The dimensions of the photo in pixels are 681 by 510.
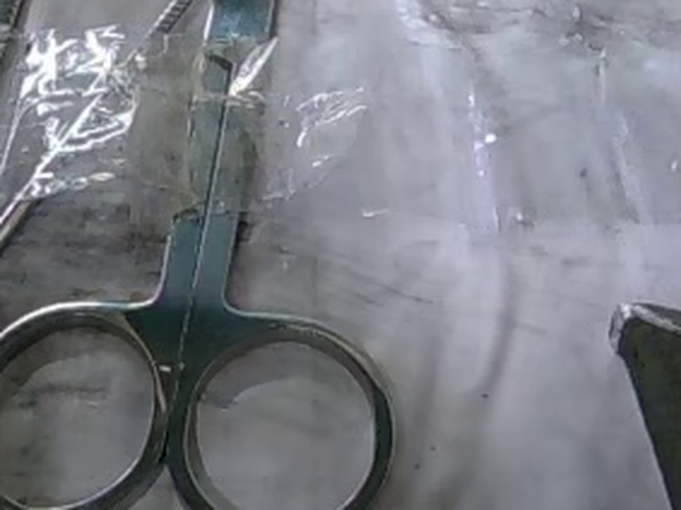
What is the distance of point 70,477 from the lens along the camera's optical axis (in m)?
0.093

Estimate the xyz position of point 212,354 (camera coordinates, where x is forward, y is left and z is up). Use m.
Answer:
(0.104, 0.014, -0.011)

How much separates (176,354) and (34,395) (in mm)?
16

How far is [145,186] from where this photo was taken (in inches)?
4.44

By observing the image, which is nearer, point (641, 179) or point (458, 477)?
point (458, 477)

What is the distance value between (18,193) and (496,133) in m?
0.062

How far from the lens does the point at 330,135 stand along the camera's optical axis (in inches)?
4.88

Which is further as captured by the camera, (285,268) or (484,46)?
(484,46)

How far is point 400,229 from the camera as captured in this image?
117mm

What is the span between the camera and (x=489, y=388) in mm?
106

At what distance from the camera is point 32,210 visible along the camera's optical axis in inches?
4.33

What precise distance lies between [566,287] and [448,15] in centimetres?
4.7

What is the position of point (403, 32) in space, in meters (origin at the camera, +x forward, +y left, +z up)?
(0.137, -0.008, 0.032)

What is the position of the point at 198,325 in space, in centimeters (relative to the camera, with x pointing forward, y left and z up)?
(10.6, 1.6, -0.8)

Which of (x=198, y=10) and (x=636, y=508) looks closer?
(x=636, y=508)

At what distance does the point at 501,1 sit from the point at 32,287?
80 millimetres

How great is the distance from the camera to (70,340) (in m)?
0.104

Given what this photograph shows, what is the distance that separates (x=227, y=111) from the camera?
0.402 ft

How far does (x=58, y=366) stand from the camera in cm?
10.2

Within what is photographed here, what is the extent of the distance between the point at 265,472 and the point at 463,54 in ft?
0.226
